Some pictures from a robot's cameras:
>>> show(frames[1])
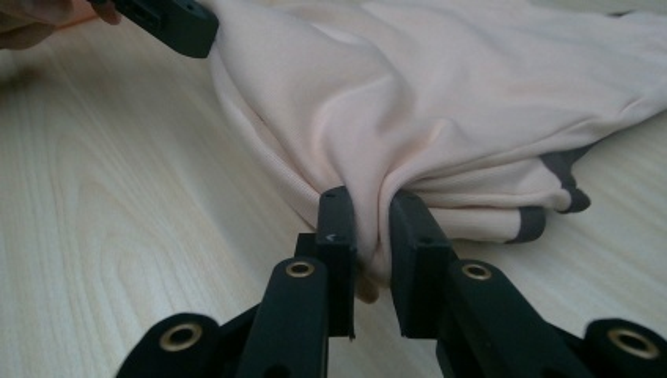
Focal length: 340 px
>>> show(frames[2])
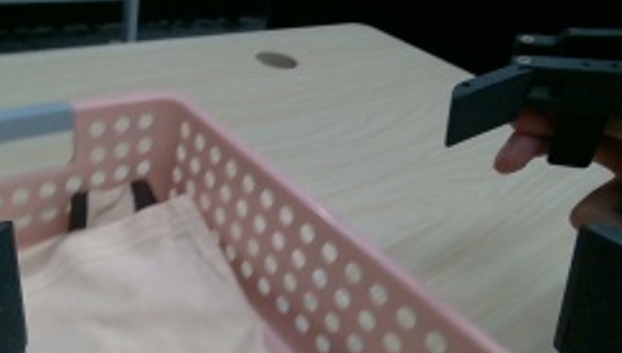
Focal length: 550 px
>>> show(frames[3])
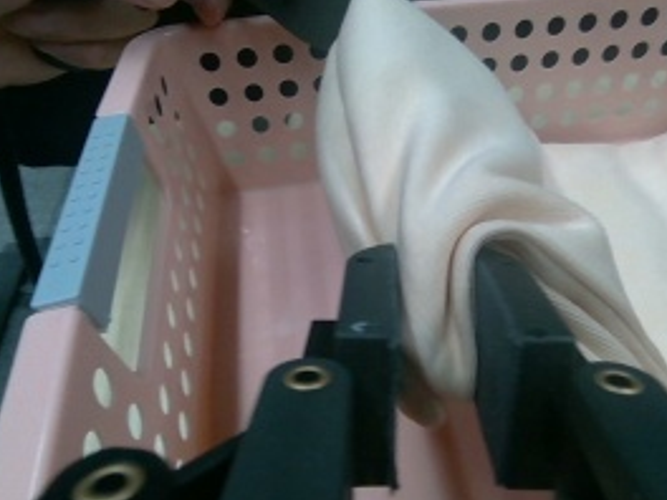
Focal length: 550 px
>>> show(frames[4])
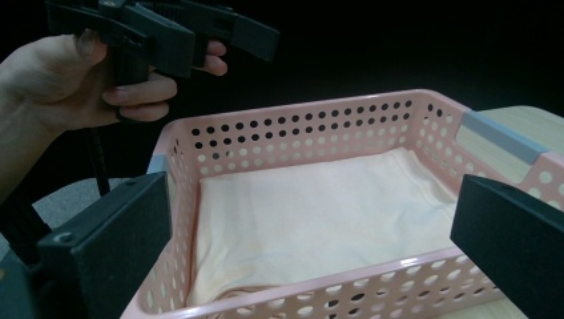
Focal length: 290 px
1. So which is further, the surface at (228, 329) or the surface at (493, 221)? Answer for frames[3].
The surface at (228, 329)
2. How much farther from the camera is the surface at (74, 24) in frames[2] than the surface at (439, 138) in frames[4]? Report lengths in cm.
216.9 centimeters
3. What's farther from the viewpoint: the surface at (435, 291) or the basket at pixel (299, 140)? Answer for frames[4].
The basket at pixel (299, 140)
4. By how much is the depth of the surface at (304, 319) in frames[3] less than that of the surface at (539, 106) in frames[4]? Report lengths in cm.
104.7 centimeters
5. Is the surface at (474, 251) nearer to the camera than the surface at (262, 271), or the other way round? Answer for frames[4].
The surface at (474, 251)
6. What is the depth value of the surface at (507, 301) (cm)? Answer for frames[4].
Around 20.8 centimeters
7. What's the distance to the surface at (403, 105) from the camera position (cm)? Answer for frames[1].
Around 14.0 centimeters
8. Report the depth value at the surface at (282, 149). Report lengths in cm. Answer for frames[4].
Around 33.0 centimeters
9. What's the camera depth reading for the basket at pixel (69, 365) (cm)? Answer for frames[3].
Around 11.3 centimeters
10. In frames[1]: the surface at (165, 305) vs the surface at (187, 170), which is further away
The surface at (187, 170)
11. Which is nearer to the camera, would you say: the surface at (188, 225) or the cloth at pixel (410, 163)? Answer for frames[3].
The cloth at pixel (410, 163)
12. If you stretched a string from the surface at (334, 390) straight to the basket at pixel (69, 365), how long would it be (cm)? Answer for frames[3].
Around 7.1 centimeters
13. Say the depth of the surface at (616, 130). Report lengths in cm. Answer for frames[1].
Around 16.5 centimeters
